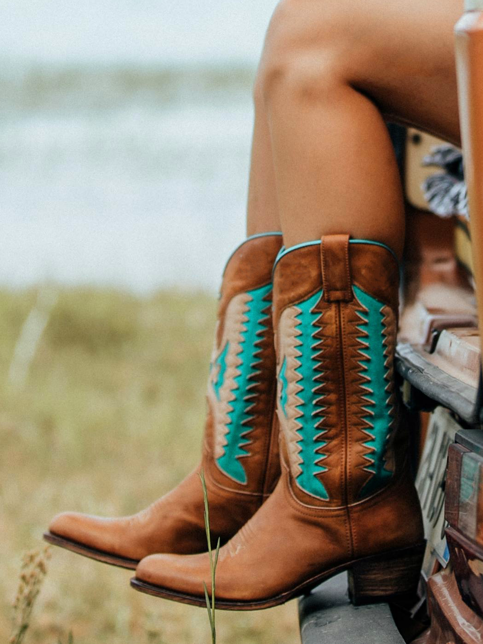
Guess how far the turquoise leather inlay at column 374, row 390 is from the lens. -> Looks like 119.2 cm.
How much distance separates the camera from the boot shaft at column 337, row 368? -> About 118.5 cm from the camera.
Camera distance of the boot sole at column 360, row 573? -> I'd say 121.4 cm.
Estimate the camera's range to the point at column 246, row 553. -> 121.3 cm from the camera.
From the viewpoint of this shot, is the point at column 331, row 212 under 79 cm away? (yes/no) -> No.
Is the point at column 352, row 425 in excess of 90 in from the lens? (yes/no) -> No.
